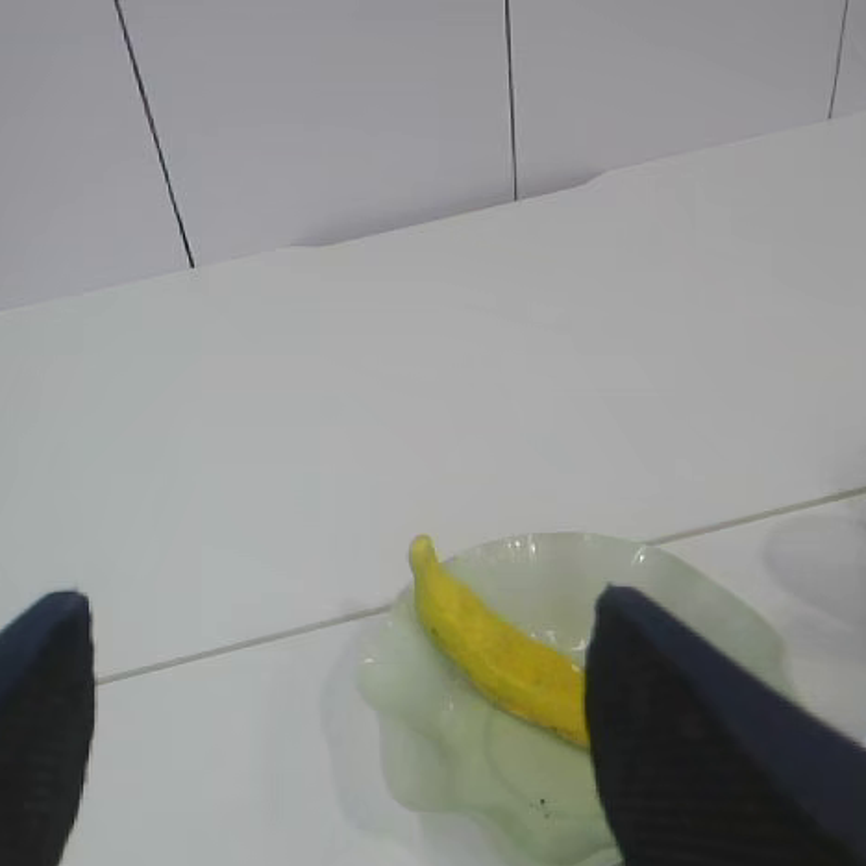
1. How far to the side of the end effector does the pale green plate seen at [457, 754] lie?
Close to 2.8in to the right.
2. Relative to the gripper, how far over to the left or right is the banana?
Approximately 4.0in to the right.
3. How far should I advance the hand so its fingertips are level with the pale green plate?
11.9in more.
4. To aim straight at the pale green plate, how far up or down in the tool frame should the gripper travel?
11.2in down relative to the gripper axis.
